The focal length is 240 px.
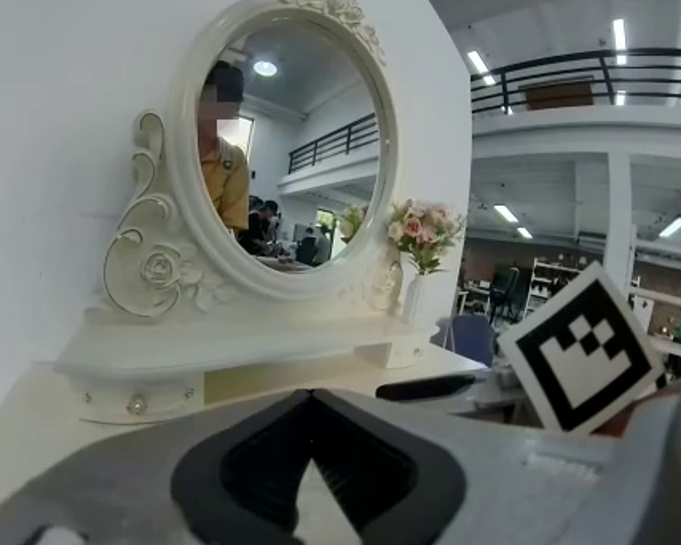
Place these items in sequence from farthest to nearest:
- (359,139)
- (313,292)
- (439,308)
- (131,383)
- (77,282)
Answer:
(439,308) > (359,139) > (313,292) > (77,282) > (131,383)

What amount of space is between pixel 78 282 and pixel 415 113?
85.6 cm

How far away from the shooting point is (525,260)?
5207 millimetres

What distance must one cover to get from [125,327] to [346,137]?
56.8 centimetres

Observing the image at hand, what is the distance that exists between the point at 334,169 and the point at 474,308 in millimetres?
6146

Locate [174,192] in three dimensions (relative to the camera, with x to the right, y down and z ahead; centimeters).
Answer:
(-23.4, -11.6, 28.2)

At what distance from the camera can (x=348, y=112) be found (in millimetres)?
496

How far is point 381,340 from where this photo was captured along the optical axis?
48.5 centimetres

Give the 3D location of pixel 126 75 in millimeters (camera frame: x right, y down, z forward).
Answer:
(-299, -292, 202)

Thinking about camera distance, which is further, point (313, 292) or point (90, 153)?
point (313, 292)

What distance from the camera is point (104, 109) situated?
0.648 ft

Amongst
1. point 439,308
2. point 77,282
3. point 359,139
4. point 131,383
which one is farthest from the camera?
point 439,308

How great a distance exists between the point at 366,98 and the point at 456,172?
0.530 m

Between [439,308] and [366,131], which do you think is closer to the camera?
[366,131]

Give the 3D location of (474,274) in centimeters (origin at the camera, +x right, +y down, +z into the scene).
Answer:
(340.4, 7.3, 587.4)

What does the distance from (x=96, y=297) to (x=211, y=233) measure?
0.199 meters

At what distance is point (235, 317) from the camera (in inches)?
15.23

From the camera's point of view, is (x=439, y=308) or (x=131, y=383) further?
(x=439, y=308)

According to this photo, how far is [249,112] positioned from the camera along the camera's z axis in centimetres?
34.7

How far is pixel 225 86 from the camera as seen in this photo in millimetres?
305

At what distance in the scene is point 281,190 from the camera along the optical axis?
423mm

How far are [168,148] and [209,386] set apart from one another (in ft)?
1.220

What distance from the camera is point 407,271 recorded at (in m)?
0.661
